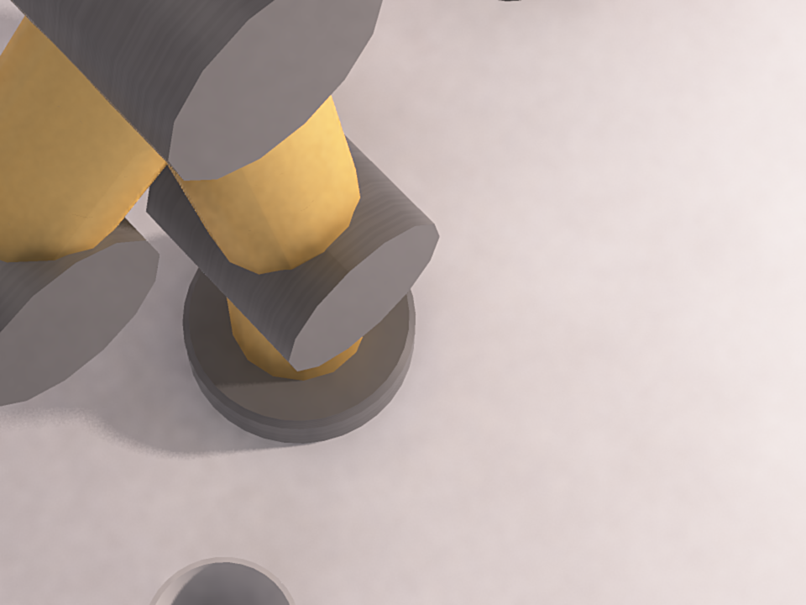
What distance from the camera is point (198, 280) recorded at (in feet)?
3.709

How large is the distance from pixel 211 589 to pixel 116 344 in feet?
0.623

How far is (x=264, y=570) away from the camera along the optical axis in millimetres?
1006

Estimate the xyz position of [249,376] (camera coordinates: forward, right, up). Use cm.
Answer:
(110.7, -9.2, -4.4)

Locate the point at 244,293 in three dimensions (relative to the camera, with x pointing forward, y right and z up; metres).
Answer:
(0.965, -0.082, 0.005)

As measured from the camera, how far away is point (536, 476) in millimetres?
1125

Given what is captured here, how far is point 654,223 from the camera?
1.192 meters

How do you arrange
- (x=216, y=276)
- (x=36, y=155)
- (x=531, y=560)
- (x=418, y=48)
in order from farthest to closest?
1. (x=418, y=48)
2. (x=531, y=560)
3. (x=216, y=276)
4. (x=36, y=155)

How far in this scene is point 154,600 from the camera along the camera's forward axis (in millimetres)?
998

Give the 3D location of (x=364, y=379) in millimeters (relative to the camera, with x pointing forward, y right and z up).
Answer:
(1109, -23, -46)

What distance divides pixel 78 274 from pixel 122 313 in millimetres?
73

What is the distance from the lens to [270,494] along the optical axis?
1116mm

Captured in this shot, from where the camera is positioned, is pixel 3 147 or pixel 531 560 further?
pixel 531 560

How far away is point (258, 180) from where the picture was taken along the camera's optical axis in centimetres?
82.1

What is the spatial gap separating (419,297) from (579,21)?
230mm

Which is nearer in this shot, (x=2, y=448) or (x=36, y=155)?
(x=36, y=155)

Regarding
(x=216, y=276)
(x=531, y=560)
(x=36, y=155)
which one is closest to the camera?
(x=36, y=155)

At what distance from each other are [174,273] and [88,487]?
0.485ft

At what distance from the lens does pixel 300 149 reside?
2.690ft

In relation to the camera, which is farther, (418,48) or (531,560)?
(418,48)

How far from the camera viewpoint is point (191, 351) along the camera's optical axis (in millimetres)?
1114

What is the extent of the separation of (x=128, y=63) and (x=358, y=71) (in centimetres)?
56.7

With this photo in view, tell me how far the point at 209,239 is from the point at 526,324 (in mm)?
270
